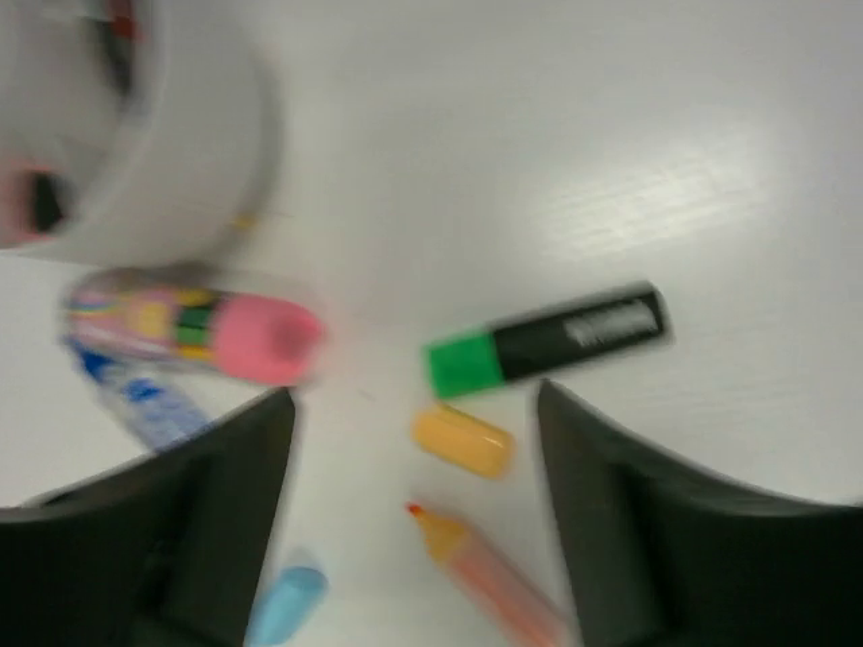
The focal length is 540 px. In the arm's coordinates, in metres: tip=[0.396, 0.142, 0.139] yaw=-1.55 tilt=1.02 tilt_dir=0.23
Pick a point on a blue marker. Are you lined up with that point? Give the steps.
Blue marker: at (136, 391)
Going straight down, the gripper lands at: (491, 391)
Offset right in the image ≈ -0.197 m
Offset up in the image ≈ 0.001 m
Image right, in the arm's axes = (cos(yaw), sin(yaw)) = (cos(-1.55), sin(-1.55)) = (0.021, -1.000)
Image up, in the arm's axes = (-sin(yaw), cos(yaw)) = (1.000, 0.021)
Move = offset right × image right + offset up × image up = -0.197 × (0.021, -1.000) + 0.001 × (1.000, 0.021) = (-0.003, 0.197) m
Target = tip + move = (0.396, 0.142) + (-0.003, 0.197) = (0.393, 0.339) m
Distance to move = √((-0.003)² + 0.197²) = 0.197 m
Lined up (within 0.02 m)? 0.197 ≥ 0.02, so no
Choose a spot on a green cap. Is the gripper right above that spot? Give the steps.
Green cap: at (463, 364)
Going straight down, the gripper lands at: (491, 391)
Offset right in the image ≈ -0.011 m
Offset up in the image ≈ 0.012 m
Image right, in the arm's axes = (cos(yaw), sin(yaw)) = (cos(-1.55), sin(-1.55)) = (0.021, -1.000)
Image up, in the arm's axes = (-sin(yaw), cos(yaw)) = (1.000, 0.021)
Move = offset right × image right + offset up × image up = -0.011 × (0.021, -1.000) + 0.012 × (1.000, 0.021) = (0.012, 0.011) m
Target = tip + move = (0.396, 0.142) + (0.012, 0.011) = (0.408, 0.153) m
Distance to move = √(0.012² + 0.011²) = 0.016 m
Lined up (within 0.02 m)? 0.016 < 0.02, so yes
